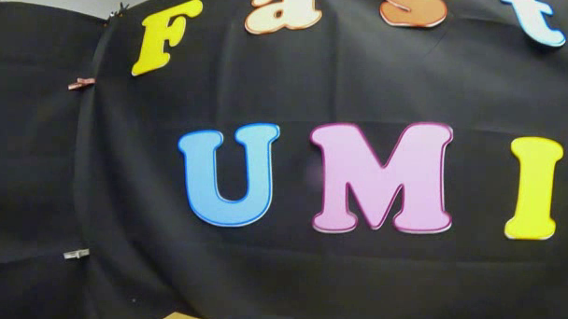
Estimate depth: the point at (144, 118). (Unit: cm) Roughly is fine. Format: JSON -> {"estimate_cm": 101}
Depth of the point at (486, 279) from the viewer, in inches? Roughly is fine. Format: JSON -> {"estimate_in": 25}
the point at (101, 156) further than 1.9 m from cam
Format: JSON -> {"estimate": false}
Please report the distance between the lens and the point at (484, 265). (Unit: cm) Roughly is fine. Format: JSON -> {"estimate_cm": 64}
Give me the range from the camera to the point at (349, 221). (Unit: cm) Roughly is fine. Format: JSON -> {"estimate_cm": 77}
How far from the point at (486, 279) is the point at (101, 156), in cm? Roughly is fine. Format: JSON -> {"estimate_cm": 139}
